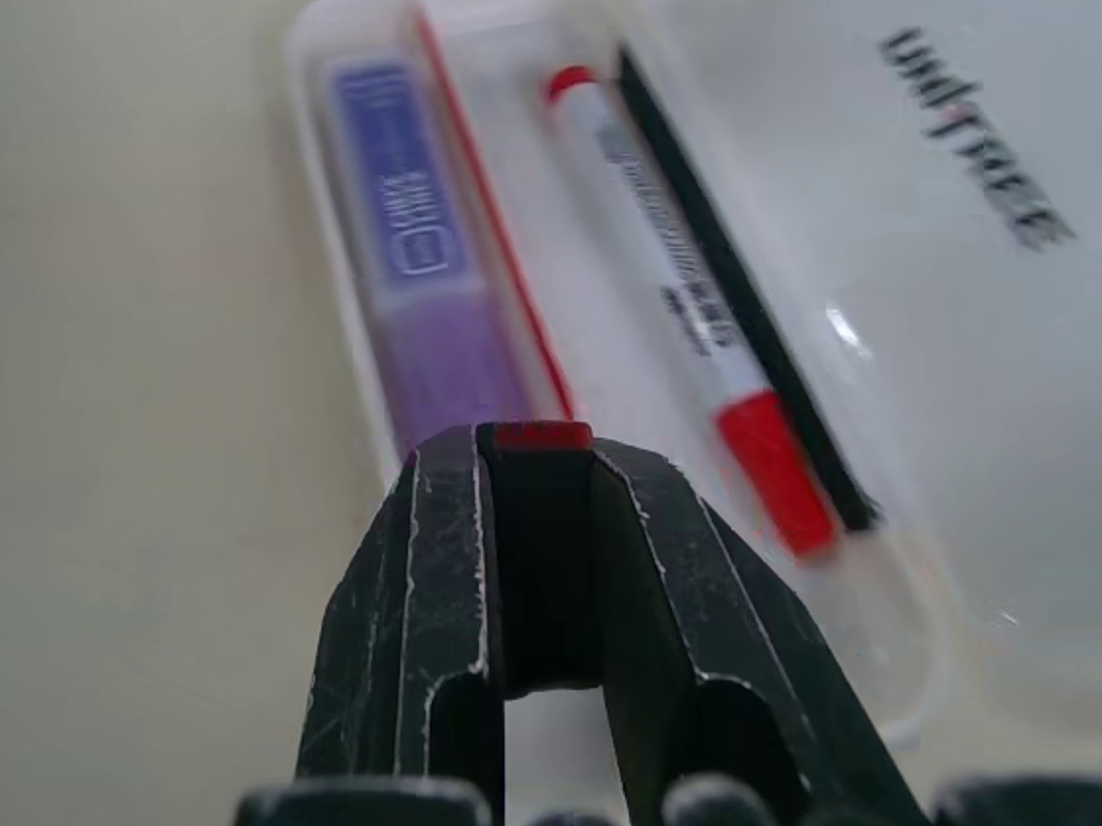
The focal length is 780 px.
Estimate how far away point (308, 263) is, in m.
0.185
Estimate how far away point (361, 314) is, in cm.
17.2
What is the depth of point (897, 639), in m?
0.144
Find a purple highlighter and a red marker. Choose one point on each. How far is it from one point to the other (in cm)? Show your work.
Purple highlighter: pixel (446, 363), depth ~ 15.9 cm
Red marker: pixel (730, 381), depth ~ 16.3 cm
Gap across the image ~ 5.9 cm
Depth gap = 16.3 - 15.9 = 0.4 cm
Straight-line distance = sqrt(gap across the image**2 + depth gap**2) = sqrt(5.9**2 + 0.4**2) = 5.9 cm
